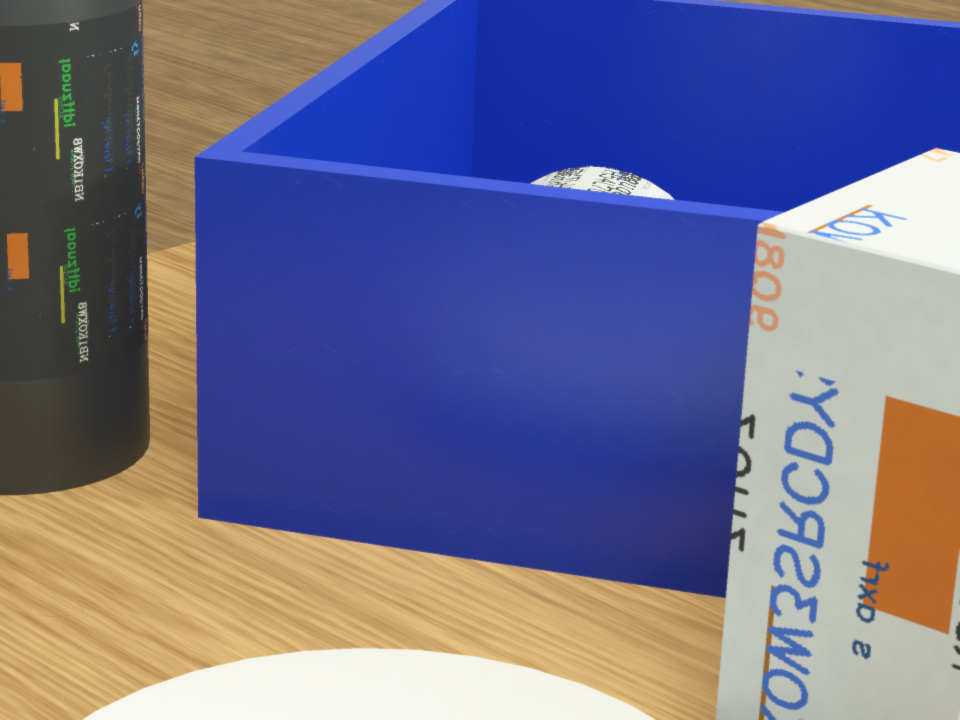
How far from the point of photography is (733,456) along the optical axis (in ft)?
2.147

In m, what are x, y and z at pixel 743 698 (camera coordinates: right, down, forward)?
(0.067, 0.086, 0.559)

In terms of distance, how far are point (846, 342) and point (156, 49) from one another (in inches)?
143.20

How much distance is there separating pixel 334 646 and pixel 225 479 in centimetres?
9.1

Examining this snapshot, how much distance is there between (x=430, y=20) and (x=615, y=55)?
97 millimetres

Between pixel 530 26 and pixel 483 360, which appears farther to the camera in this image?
pixel 530 26

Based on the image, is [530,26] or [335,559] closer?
[335,559]

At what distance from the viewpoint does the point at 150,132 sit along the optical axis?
351.1 centimetres

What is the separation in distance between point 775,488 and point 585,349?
0.130m

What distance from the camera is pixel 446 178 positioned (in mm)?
655

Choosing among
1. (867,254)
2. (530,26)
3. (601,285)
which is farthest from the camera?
(530,26)

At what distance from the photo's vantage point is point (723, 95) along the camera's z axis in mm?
915

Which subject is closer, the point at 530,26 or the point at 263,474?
the point at 263,474

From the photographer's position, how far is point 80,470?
0.727 metres

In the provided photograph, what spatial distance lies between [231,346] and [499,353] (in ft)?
0.282

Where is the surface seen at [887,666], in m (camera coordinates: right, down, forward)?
(0.098, 0.073, 0.530)

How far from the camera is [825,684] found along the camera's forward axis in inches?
21.36

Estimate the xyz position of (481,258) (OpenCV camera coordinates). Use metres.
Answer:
(0.000, -0.030, 0.654)

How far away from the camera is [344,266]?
2.186ft

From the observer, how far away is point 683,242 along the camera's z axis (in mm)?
636

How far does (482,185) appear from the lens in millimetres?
650

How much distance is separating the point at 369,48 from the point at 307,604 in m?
0.241

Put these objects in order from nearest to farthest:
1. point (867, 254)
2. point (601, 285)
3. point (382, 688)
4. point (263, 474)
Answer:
1. point (867, 254)
2. point (382, 688)
3. point (601, 285)
4. point (263, 474)
